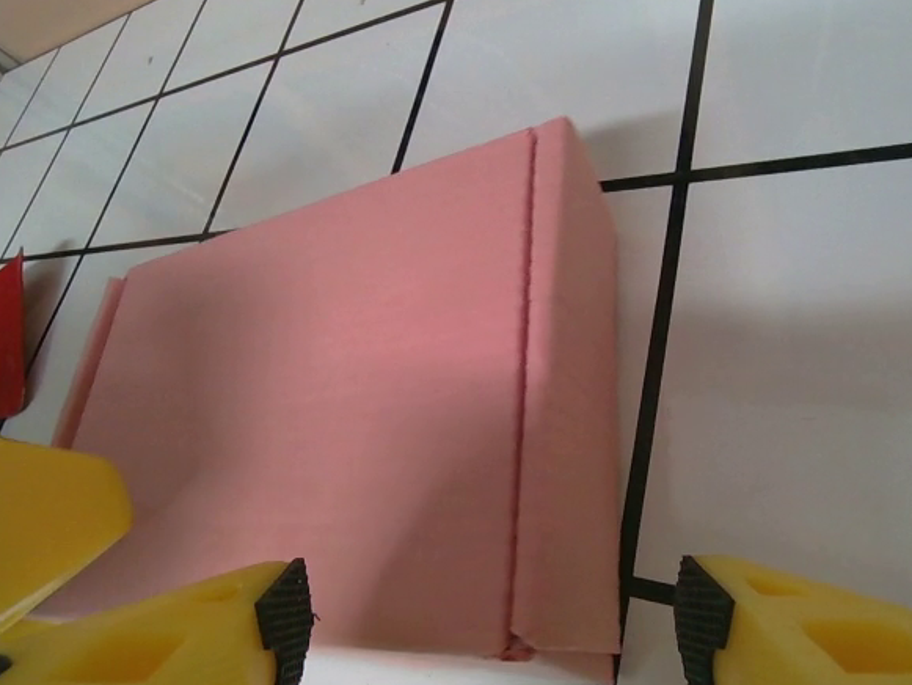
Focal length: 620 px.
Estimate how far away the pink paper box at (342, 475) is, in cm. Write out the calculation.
Real size ≈ 10.1 cm
Edges: (329, 642), (367, 185)
Apparent size = √((367 - 329)² + (642 - 185)²) = 459 px
Depth = focal length · real size / apparent size = 620 · 10.1 / 459 = 13.6 cm
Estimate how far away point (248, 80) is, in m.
0.298
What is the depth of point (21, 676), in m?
0.061
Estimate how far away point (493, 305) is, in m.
0.119
